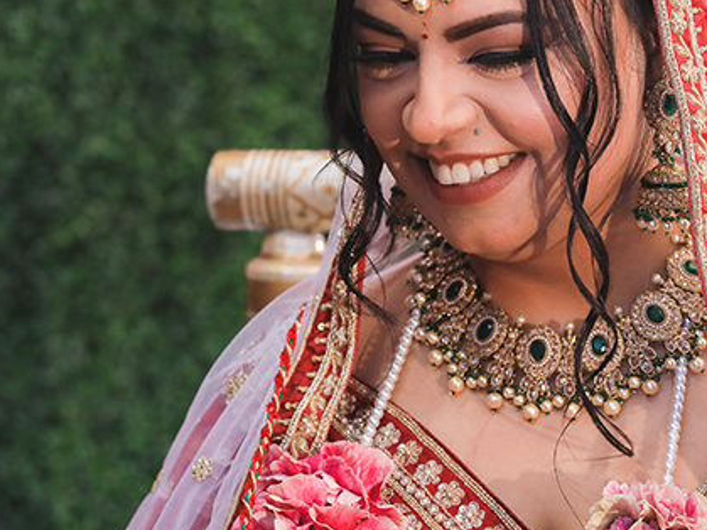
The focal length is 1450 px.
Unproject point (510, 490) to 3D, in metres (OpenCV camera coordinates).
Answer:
(0.16, 0.22, 1.44)

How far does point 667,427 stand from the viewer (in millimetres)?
1394

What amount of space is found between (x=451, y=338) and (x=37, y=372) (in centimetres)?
174

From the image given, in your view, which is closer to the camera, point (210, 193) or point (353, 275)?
point (353, 275)

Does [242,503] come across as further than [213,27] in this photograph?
No

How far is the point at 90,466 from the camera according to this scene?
3.15m

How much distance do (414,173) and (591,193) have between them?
17cm

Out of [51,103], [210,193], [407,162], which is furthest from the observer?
[51,103]

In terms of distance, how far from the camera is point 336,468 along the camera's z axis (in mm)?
1424

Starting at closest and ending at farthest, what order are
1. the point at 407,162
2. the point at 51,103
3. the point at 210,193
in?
the point at 407,162, the point at 210,193, the point at 51,103

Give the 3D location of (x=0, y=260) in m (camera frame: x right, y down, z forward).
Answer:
(-0.72, -0.01, 3.04)

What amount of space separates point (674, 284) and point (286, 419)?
1.40 feet

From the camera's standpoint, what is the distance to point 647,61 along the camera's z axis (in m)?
1.35

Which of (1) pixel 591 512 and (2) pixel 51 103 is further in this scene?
(2) pixel 51 103

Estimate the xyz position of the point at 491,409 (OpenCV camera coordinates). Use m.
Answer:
(0.14, 0.15, 1.47)

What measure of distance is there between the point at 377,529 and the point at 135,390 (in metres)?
1.84

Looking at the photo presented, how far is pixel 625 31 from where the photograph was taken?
52.1 inches

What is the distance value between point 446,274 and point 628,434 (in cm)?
27

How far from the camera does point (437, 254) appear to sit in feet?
5.09

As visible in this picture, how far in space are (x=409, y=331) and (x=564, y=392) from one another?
20cm

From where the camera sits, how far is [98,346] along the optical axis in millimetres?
3136

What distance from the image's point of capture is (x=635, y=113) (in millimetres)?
1343

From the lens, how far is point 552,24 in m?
1.26
